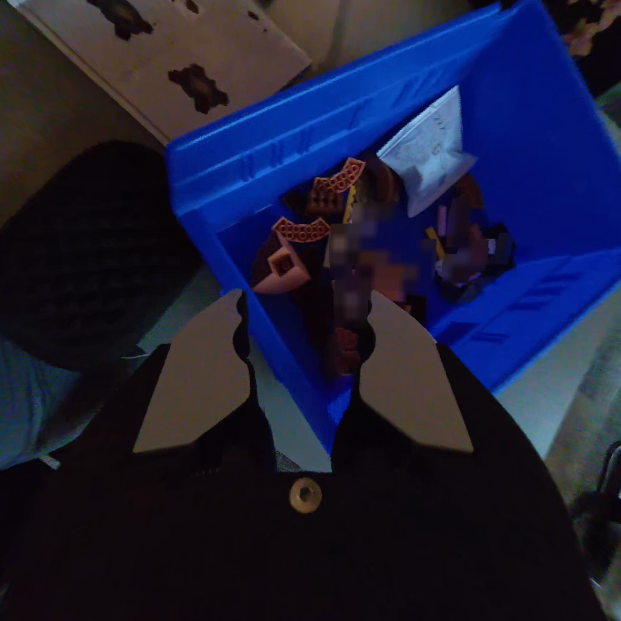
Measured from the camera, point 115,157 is 22 cm away.
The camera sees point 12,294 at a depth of 19 cm.
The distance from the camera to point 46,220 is 20 cm.
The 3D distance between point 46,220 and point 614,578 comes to 196 cm.
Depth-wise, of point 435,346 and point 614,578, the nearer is point 435,346.
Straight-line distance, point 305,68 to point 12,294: 33 cm.
